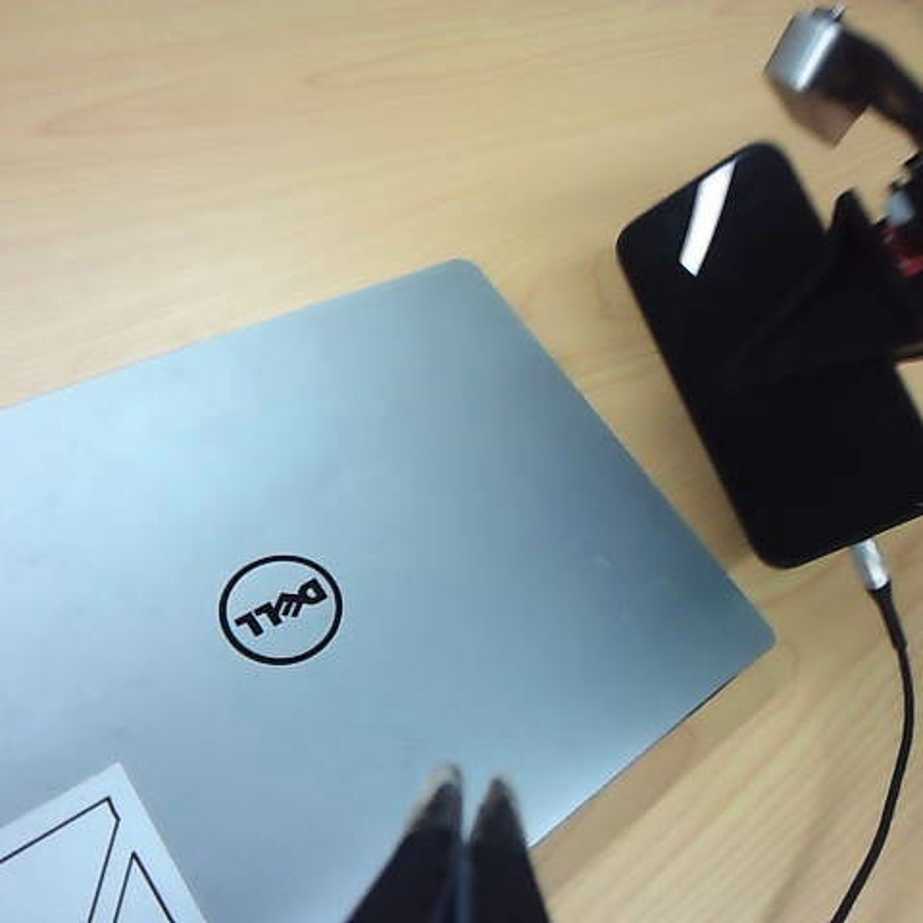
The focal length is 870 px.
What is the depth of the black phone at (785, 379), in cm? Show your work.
Real span ≈ 16.9 cm
Endpoints: (688, 185), (865, 538)
Apparent span = √((865 - 688)² + (538 - 185)²) = 395 px
Depth = focal length × real span / apparent span = 870 × 16.9 / 395 = 37.2 cm
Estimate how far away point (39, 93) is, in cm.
41.7
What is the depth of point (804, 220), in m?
0.358
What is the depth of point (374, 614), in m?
0.311
